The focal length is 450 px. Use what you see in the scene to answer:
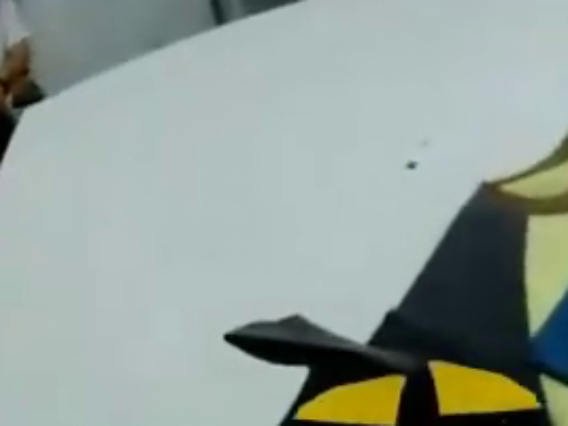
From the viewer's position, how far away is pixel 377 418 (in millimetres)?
84

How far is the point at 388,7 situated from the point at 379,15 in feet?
0.161

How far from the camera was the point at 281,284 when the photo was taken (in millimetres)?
319

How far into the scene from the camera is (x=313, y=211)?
1.204ft

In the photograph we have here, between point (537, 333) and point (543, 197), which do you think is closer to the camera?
point (537, 333)

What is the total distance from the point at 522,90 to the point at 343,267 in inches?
11.63

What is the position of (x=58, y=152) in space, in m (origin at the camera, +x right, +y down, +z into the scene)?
(-0.327, -0.073, 0.583)

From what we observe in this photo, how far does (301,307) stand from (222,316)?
0.057m

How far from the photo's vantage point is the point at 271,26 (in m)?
0.755

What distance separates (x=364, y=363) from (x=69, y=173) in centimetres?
50.0

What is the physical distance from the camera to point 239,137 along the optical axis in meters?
0.485

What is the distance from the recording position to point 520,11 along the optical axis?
23.94 inches

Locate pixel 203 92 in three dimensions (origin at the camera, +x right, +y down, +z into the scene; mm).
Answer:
(-115, -158, 598)

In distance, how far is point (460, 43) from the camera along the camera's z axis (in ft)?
1.796

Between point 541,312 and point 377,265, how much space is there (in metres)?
0.116

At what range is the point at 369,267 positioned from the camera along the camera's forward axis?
0.309 metres

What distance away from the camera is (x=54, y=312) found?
0.353 meters

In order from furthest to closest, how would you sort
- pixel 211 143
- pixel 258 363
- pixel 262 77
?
pixel 262 77 > pixel 211 143 > pixel 258 363

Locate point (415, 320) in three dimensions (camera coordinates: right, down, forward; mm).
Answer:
(77, 66, 261)

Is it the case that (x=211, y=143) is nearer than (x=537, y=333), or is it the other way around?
(x=537, y=333)

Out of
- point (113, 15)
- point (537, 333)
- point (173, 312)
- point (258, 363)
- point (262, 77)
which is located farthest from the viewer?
point (113, 15)

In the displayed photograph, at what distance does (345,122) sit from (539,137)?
0.642 feet

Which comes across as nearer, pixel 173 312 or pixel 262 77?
pixel 173 312
